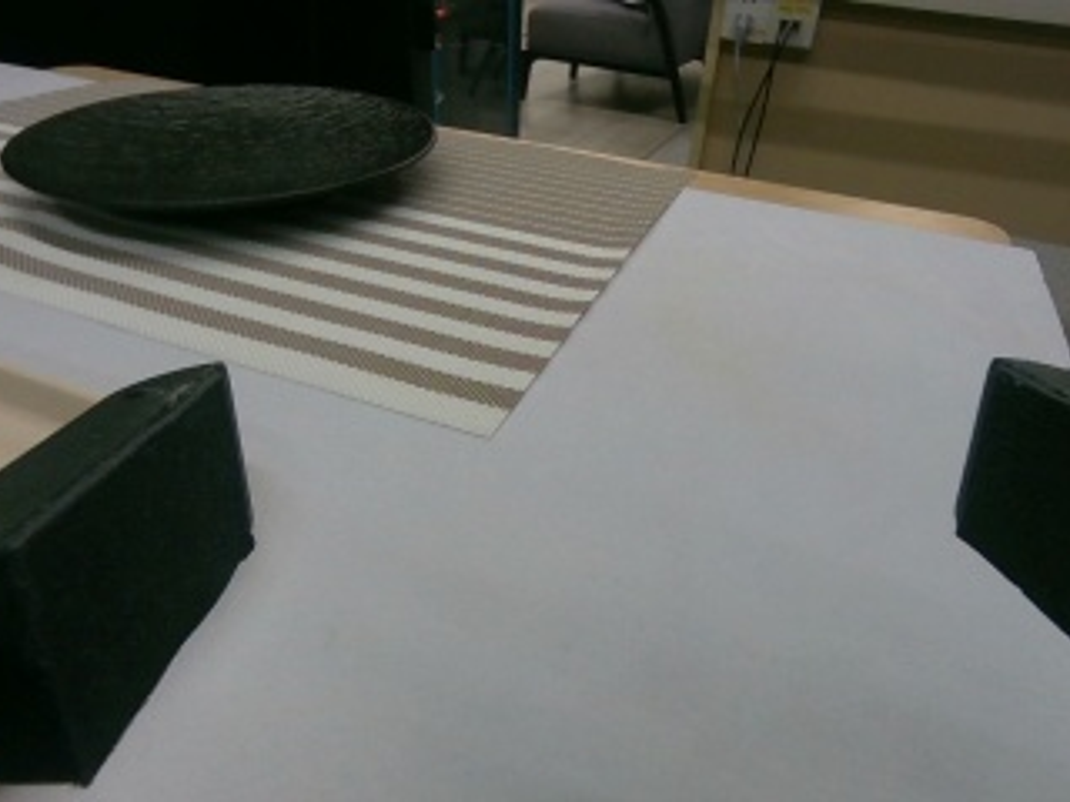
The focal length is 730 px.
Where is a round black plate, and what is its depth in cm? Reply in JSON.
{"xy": [219, 142], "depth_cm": 40.8}
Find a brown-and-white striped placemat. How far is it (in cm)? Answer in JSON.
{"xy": [392, 309], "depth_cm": 28.2}
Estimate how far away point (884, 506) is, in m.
0.20
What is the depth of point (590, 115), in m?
3.25
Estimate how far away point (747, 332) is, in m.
0.28
